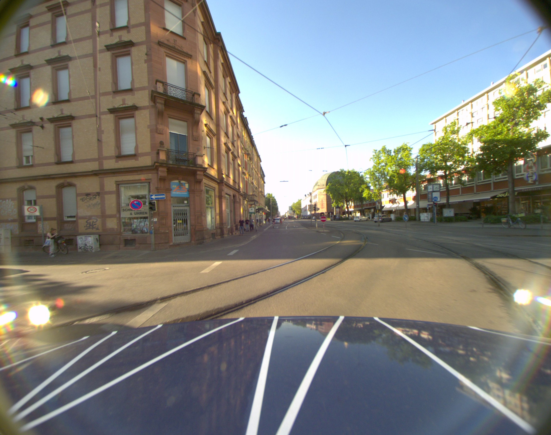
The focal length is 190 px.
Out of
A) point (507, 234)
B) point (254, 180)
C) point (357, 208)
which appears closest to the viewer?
point (507, 234)

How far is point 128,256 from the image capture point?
10799mm

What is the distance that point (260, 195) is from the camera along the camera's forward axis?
45432 millimetres

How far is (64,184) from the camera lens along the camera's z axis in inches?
485

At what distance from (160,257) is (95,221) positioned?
5.84 m

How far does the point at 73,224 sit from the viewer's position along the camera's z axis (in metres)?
12.4

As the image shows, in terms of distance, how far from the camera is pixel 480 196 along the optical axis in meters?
26.7

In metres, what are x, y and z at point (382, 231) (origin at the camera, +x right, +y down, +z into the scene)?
(10.57, 1.16, 19.39)

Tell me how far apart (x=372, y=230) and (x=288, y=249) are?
44.6ft

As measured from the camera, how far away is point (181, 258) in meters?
9.65

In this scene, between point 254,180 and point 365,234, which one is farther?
point 254,180

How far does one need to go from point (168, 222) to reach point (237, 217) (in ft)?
32.6

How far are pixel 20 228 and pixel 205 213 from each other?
1242 cm

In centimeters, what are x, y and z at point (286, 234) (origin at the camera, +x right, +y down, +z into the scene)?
(114, 162, 2178)

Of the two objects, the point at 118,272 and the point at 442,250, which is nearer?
the point at 118,272

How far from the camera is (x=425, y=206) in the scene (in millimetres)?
36911

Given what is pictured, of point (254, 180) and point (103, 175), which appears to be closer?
point (103, 175)

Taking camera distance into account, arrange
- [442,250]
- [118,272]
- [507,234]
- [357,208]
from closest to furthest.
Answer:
[118,272] → [442,250] → [507,234] → [357,208]

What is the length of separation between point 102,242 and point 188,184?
6.20m

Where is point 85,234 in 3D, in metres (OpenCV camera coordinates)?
(-12.02, 0.93, 12.14)

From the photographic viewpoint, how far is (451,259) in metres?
7.08

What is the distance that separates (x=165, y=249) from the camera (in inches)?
447

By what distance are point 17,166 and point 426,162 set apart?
167 feet
